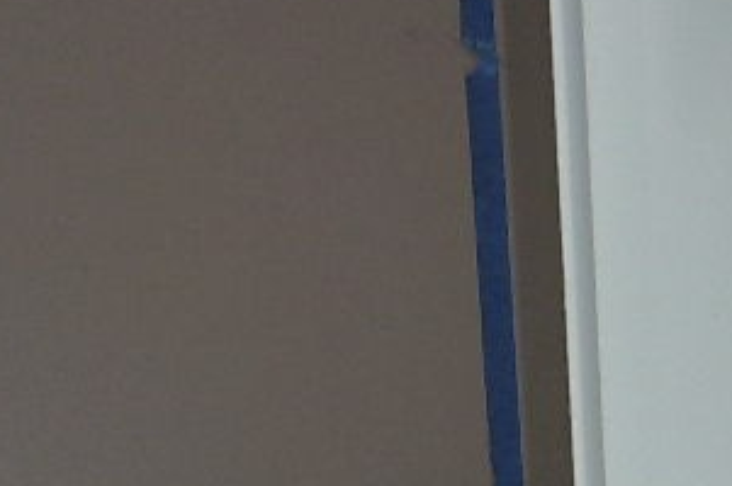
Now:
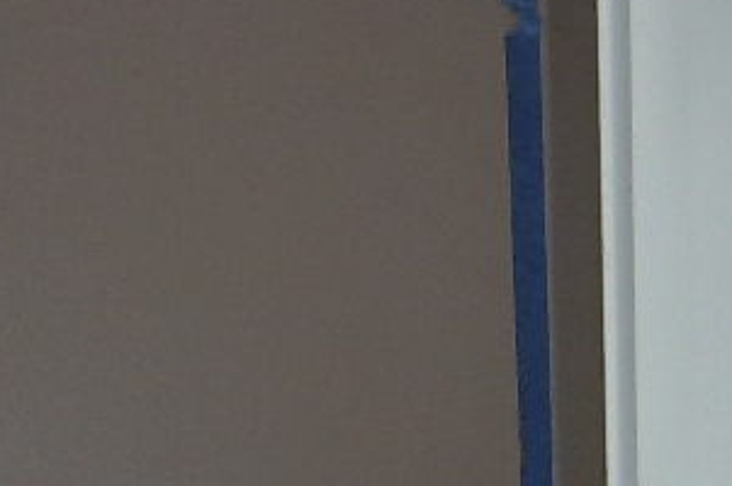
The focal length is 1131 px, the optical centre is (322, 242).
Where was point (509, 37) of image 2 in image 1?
[469, 78]
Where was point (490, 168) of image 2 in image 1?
[454, 203]
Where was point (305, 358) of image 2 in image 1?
[280, 390]
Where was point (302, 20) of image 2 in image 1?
[270, 65]
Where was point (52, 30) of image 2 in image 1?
[30, 79]
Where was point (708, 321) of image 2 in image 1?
[670, 347]
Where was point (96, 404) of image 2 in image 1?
[79, 439]
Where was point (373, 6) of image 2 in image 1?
[338, 49]
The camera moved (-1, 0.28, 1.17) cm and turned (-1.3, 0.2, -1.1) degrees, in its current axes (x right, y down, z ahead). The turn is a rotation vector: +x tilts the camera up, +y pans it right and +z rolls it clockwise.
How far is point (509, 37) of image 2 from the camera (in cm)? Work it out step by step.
Same point in image 1: (469, 78)
Lens distortion: small
Corrected for the turn = (469, 78) rotated by (1.3, -0.2, 1.1) degrees = (469, 55)
Shift in x = 469 − 509 = -40 px
Pixels from centre = 469 − 322 = 147 px
Depth = (focal length × move right − pixels from centre × move ahead) ÷ shift = (1131 × (-1) − 147 × 1.17) ÷ (-40) = (-1131 − 171.99) ÷ (-40) = -1302.99 ÷ (-40) = 32.6 cm
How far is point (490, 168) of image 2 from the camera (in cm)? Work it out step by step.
Same point in image 1: (454, 203)
Lens distortion: small
Corrected for the turn = (454, 203) rotated by (1.3, -0.2, 1.1) degrees = (451, 180)
Shift in x = 451 − 490 = -39 px
Pixels from centre = 451 − 322 = 129 px
Depth = (focal length × move right − pixels from centre × move ahead) ÷ shift = (1131 × (-1) − 129 × 1.17) ÷ (-39) = (-1131 − 150.93) ÷ (-39) = -1281.93 ÷ (-39) = 32.9 cm
